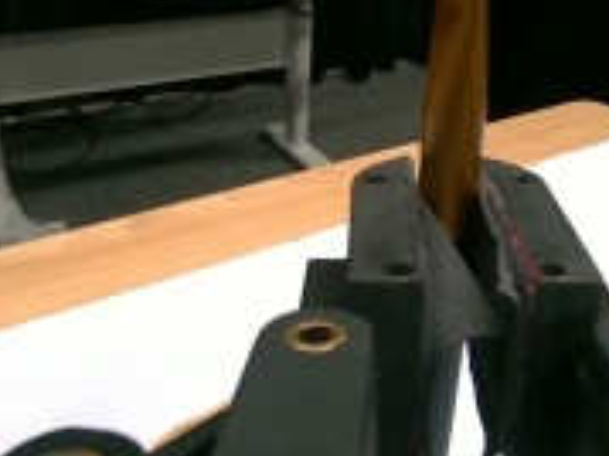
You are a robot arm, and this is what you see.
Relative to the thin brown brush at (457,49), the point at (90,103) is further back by 206.7 centimeters.
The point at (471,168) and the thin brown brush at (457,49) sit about 1.9 centimeters from each other.
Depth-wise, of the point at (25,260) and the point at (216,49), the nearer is the point at (25,260).
